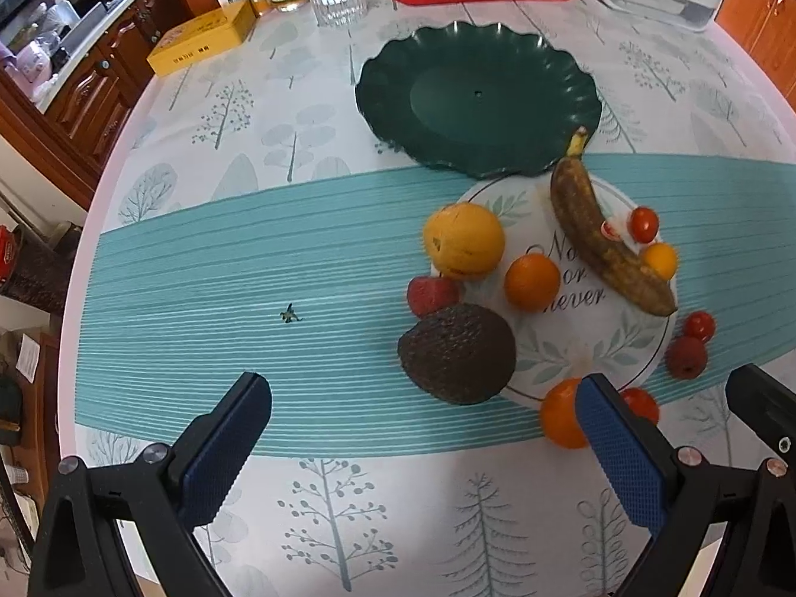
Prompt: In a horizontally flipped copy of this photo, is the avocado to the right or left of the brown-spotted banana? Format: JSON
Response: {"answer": "right"}

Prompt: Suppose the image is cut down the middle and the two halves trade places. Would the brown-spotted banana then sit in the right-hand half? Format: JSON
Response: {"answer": "no"}

